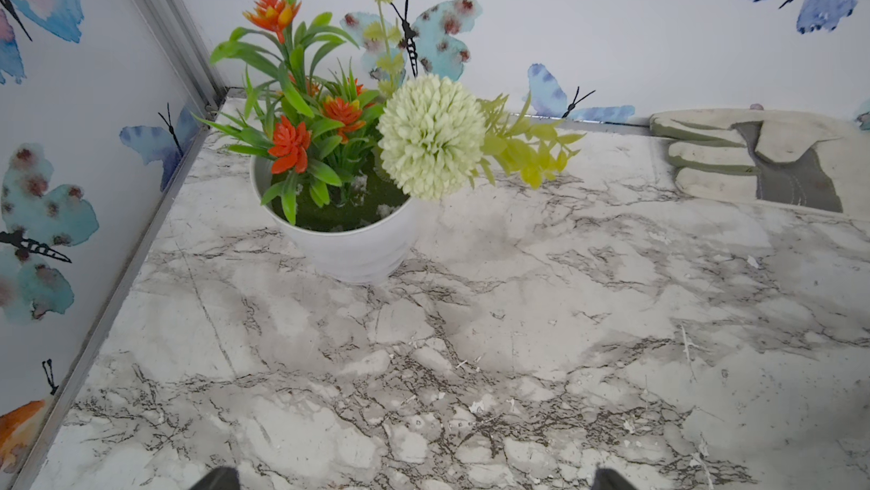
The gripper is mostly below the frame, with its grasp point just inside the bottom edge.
1. The potted plant at pixel x=356, y=246 within 9.3 centimetres of the fingers' ends?
no
